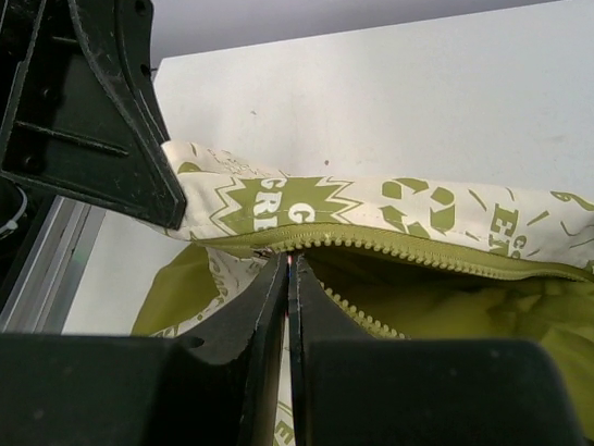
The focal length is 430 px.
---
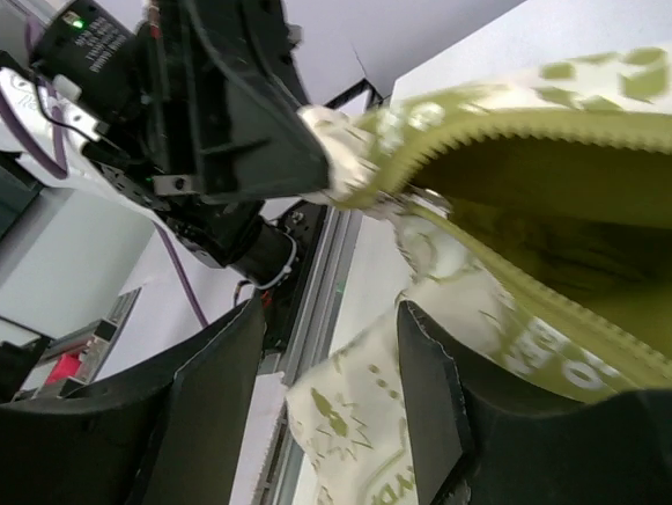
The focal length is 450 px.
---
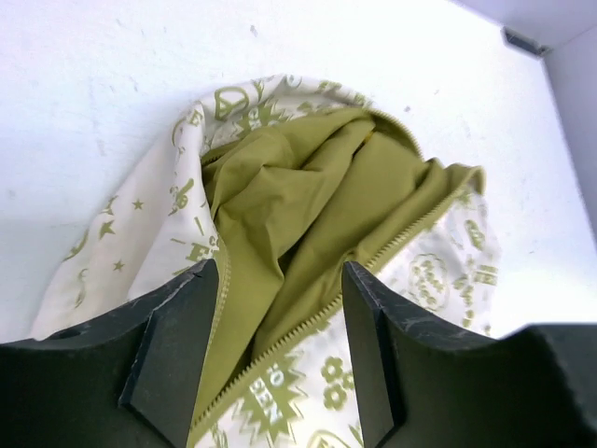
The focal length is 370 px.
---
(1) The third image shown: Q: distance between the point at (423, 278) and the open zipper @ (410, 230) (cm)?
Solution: 4.1 cm
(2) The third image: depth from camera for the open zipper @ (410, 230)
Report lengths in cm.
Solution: 26.1 cm
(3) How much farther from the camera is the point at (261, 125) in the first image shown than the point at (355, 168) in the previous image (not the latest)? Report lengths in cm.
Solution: 29.4 cm
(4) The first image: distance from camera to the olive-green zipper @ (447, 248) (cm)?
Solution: 16.6 cm
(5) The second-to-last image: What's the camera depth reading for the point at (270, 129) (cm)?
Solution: 19.0 cm
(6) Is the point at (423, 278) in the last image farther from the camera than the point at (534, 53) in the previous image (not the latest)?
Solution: no
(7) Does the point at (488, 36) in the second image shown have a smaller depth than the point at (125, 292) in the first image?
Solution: no
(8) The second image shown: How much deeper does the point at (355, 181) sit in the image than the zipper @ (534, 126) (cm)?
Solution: 5.3 cm
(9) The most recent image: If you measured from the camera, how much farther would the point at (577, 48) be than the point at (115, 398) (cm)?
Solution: 61.2 cm
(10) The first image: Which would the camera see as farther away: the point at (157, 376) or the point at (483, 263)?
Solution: the point at (483, 263)
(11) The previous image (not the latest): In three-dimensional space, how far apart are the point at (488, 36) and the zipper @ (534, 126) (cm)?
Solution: 47.3 cm
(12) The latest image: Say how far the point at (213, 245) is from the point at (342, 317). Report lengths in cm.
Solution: 10.0 cm
